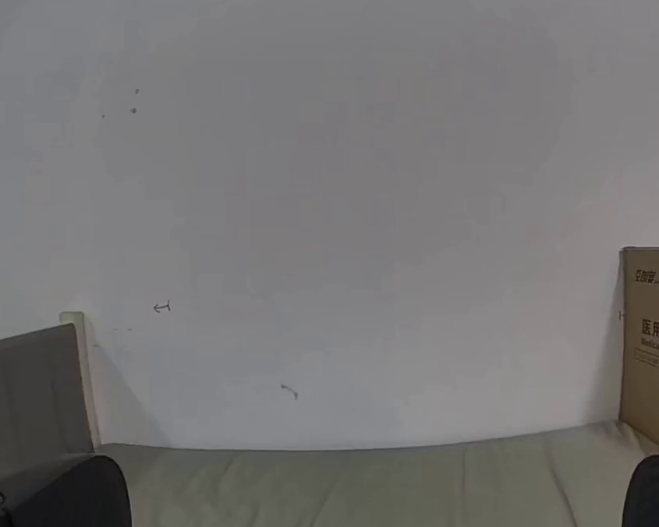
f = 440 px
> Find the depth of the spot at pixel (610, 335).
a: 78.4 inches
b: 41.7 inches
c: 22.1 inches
b
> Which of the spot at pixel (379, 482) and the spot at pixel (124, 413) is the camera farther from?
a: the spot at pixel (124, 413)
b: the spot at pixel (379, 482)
a
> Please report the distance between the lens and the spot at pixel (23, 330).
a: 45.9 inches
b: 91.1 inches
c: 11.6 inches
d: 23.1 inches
a
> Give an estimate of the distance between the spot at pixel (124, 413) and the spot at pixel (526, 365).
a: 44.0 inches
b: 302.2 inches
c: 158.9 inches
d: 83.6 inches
a
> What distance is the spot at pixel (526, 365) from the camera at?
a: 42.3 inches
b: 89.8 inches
a
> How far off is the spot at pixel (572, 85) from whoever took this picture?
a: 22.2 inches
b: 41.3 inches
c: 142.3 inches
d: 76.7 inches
b
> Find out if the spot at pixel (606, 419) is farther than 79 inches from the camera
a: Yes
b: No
b
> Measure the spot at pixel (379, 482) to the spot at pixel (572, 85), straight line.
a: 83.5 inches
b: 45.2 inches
b
